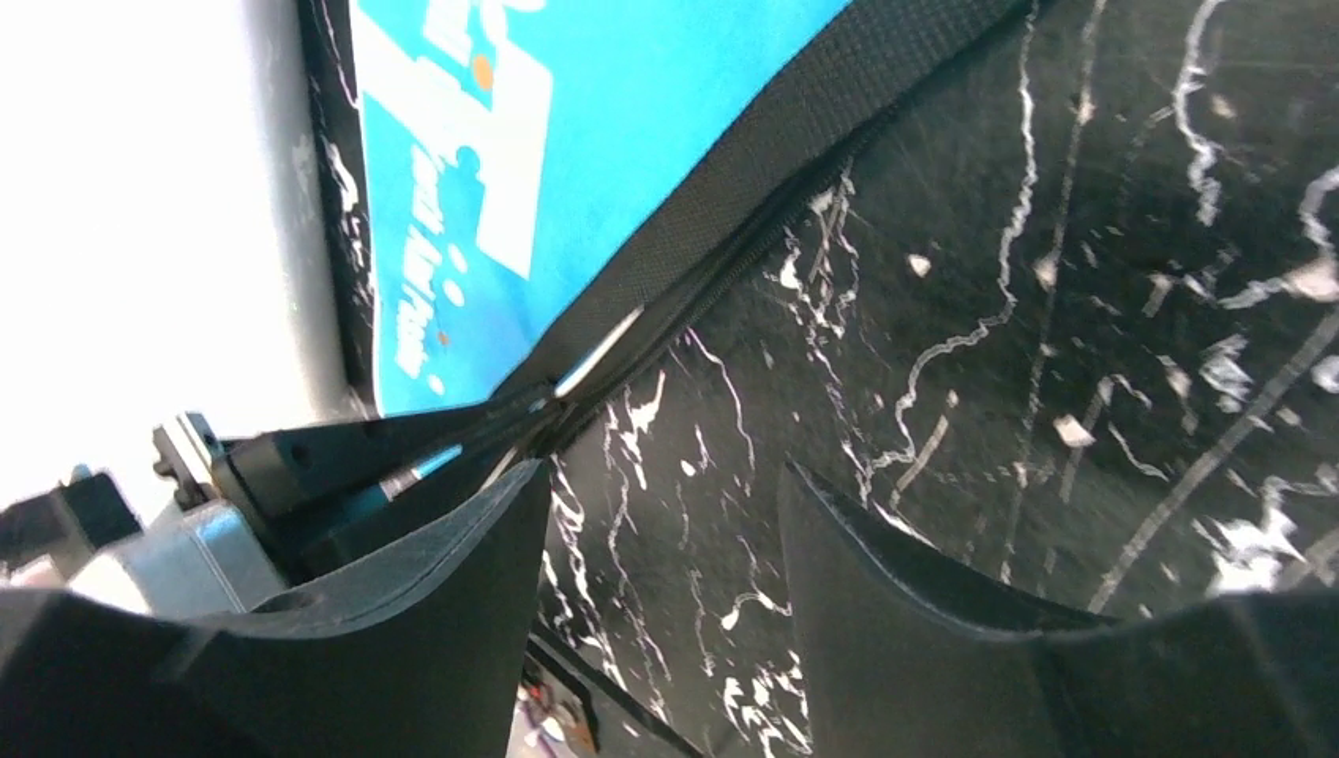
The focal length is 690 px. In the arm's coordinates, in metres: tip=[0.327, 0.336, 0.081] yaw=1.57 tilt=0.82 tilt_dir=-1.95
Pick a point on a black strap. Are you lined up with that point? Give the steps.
Black strap: at (885, 43)
Where the gripper would land if lowered straight down: (826, 368)
Gap right in the image ≈ 0.004 m
Gap up in the image ≈ 0.081 m
Image right, in the arm's axes = (cos(yaw), sin(yaw)) = (cos(1.57), sin(1.57)) = (0.001, 1.000)
Image up, in the arm's axes = (-sin(yaw), cos(yaw)) = (-1.000, 0.001)
Move = gap right * image right + gap up * image up = 0.004 * (0.001, 1.000) + 0.081 * (-1.000, 0.001) = (-0.081, 0.004) m
Goal = tip + move = (0.327, 0.336) + (-0.081, 0.004) = (0.246, 0.340) m
Distance to move = sqrt((-0.081)^2 + 0.004^2) = 0.081 m
Lined up (within 0.02 m)? 0.081 >= 0.02, so no
